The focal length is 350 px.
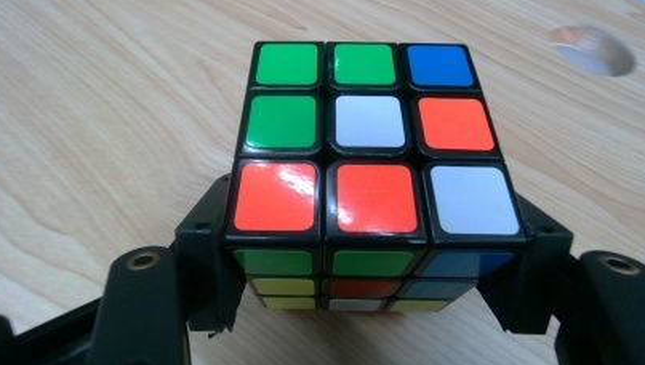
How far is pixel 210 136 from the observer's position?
0.152 meters

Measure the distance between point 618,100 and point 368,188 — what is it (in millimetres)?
197

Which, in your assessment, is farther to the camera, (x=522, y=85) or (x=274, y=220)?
(x=522, y=85)

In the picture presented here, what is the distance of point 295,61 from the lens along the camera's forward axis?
0.284 ft

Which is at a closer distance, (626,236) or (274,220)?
(274,220)

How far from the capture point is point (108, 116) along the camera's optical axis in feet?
0.503

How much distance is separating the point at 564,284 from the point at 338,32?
0.172m

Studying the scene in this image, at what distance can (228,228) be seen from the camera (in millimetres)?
66

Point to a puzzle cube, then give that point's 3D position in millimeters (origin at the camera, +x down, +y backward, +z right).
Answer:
(373, 156), at (-6, -74, 11)

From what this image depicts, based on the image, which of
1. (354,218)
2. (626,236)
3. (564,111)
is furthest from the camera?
(564,111)

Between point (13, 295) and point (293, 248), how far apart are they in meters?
0.109

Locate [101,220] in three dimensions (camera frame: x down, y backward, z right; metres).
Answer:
(0.014, -0.128, -0.083)

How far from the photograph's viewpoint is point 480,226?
67 millimetres

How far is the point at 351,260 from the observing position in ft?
0.228

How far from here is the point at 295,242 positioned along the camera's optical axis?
0.065 metres

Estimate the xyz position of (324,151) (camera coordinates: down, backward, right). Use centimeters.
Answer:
(-0.7, -7.6, 0.0)

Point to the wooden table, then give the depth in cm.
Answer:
(84,124), 15.0 cm

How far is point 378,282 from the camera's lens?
0.260 feet

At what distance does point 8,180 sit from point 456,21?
0.242m
